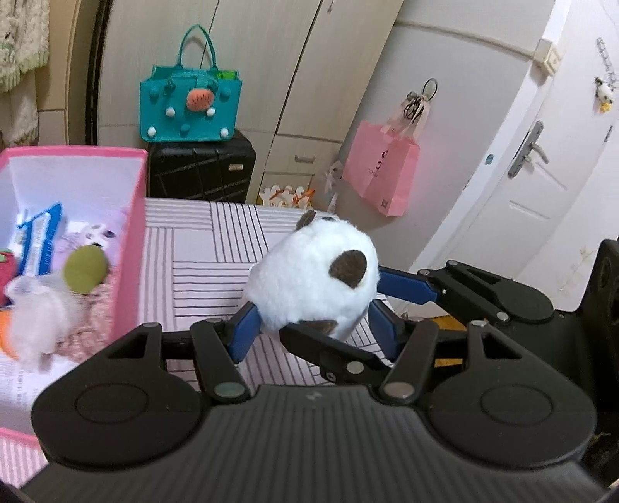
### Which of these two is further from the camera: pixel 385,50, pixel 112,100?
Pixel 385,50 is deeper.

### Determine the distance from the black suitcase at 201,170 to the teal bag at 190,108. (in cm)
That's roughly 20.7 centimeters.

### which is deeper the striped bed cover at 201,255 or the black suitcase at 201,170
That's the black suitcase.

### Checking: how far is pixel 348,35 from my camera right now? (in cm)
Pixel 348,35 sits about 91.9 centimeters away.

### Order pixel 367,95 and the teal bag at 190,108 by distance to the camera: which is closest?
Closer: the teal bag at 190,108

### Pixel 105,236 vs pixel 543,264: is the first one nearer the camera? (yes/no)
yes

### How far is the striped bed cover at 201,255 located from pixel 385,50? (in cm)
About 120.8 centimeters.

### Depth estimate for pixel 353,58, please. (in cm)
About 100.6 centimeters.

